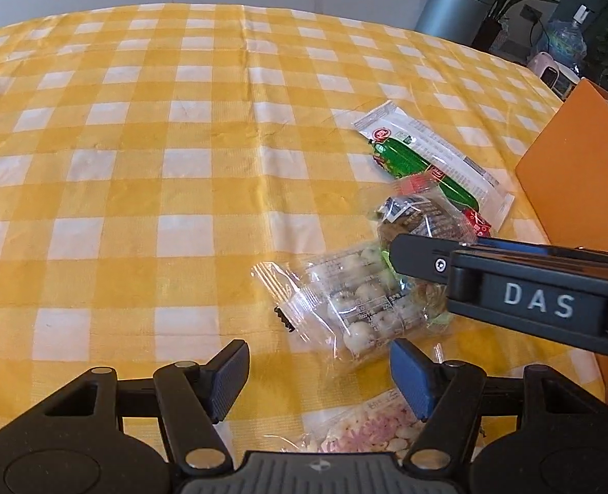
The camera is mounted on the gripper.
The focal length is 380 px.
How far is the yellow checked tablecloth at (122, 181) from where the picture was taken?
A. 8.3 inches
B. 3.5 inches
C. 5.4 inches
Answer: A
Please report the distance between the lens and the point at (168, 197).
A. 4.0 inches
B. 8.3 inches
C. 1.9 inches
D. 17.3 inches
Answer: B
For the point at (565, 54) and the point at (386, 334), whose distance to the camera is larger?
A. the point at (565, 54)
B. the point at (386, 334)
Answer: A
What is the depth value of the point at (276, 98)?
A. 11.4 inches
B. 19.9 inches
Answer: A
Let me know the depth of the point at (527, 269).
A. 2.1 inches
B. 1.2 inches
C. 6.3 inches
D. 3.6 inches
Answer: D
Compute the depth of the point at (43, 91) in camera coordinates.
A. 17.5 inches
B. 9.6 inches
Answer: B
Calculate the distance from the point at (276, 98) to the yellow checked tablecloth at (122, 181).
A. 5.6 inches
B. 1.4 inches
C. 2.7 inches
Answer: A
